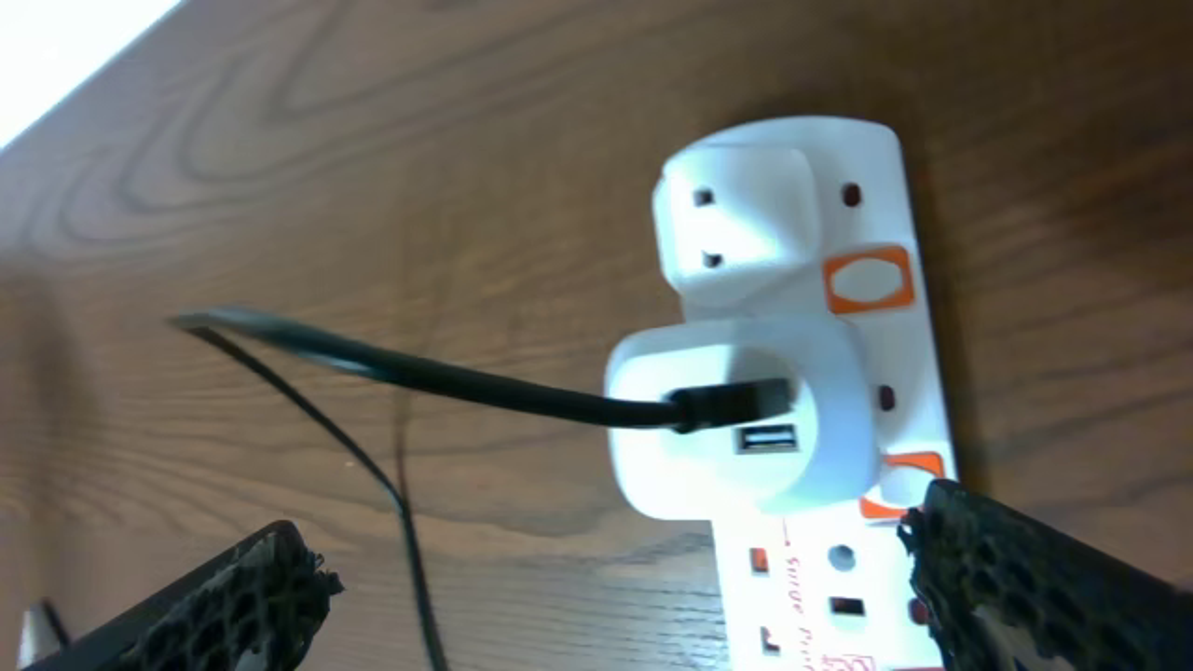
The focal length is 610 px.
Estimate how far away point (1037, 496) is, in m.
0.159
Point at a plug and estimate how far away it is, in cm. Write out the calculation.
Pixel: (735, 192)
Endpoints: (657, 231), (819, 211)
Size in the image = √((819 − 657)² + (231 − 211)²) = 163 px
Physical size ≈ 4.7 cm
Distance = focal length × physical size ÷ size in the image = 610 × 4.7 ÷ 163 = 17.6 cm
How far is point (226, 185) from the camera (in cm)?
36.9
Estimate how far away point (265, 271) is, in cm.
34.7
